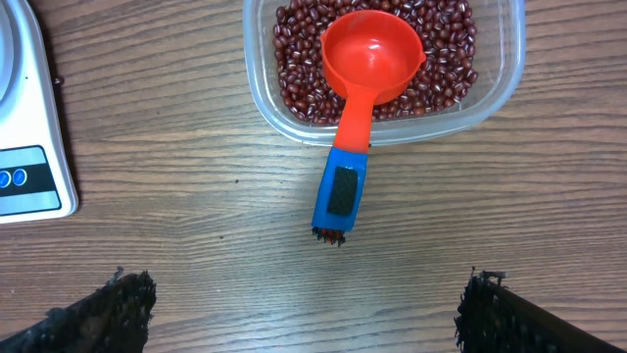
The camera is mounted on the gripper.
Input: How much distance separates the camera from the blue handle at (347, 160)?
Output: 178 millimeters
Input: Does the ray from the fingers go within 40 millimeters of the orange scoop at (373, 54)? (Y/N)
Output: N
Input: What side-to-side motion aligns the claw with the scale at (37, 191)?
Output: 230 millimeters left
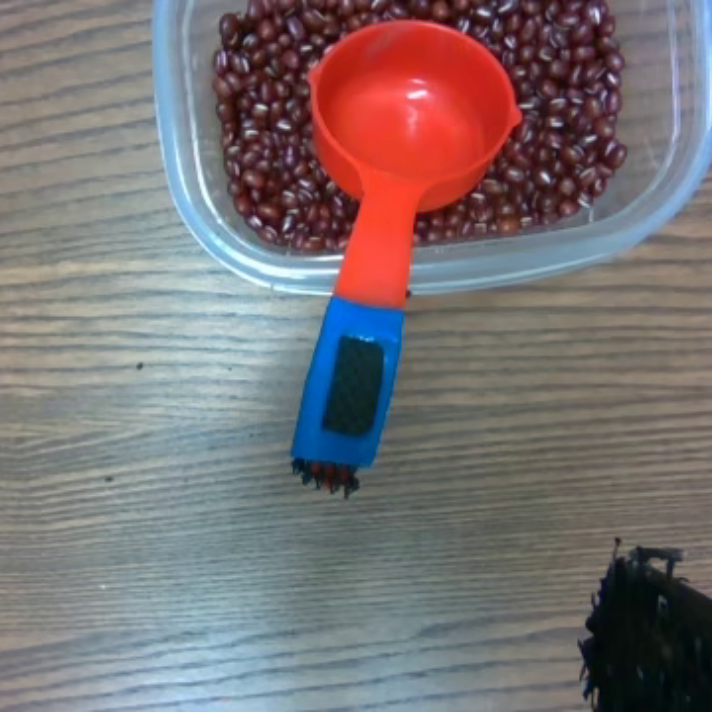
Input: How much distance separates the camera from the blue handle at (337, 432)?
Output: 170 millimeters
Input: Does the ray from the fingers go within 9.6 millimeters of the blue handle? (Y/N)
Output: N
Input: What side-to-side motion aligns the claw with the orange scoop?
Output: 44 millimeters right
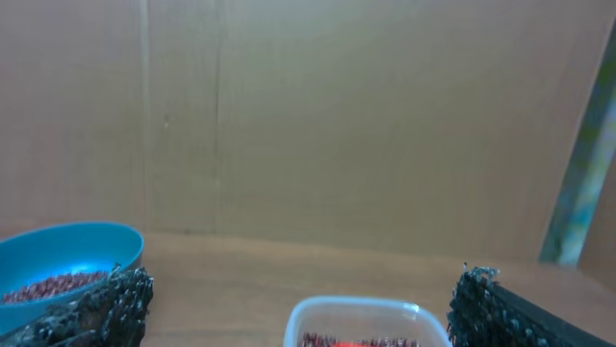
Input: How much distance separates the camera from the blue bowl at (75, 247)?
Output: 410 millimeters
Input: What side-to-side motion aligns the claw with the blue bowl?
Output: 306 millimeters left
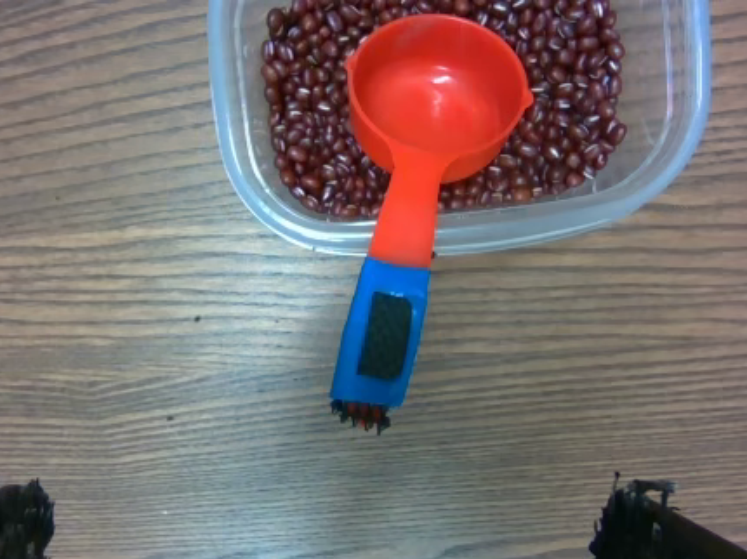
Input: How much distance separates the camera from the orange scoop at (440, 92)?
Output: 226 millimeters
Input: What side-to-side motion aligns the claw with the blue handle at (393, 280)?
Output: 20 millimeters right
